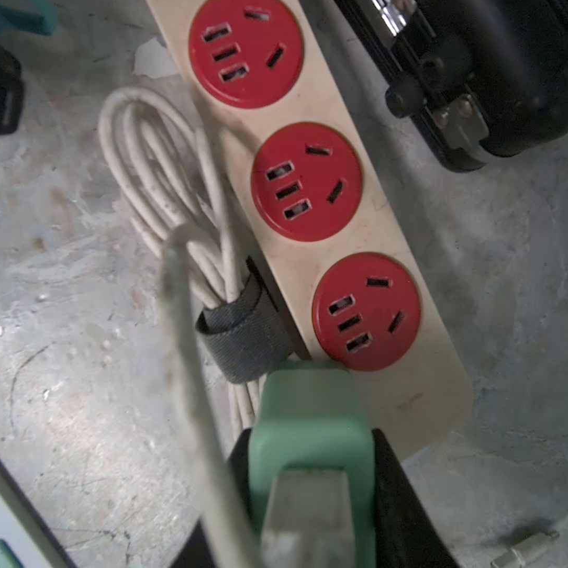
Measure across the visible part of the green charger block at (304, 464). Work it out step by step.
Actual size ≈ 2.5 cm
Edges: (248, 465), (374, 464)
Apparent size = sqrt((374 - 248)^2 + (465 - 464)^2) = 126 px
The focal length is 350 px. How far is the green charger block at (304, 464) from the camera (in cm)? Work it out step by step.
Depth = focal length * actual size / apparent size = 350 * 2.5 / 126 = 6.9 cm
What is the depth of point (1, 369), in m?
0.128
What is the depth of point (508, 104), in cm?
10.2
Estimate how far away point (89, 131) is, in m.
0.134
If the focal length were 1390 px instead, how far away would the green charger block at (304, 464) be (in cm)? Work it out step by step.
Depth = focal length * actual size / apparent size = 1390 * 2.5 / 126 = 27.6 cm
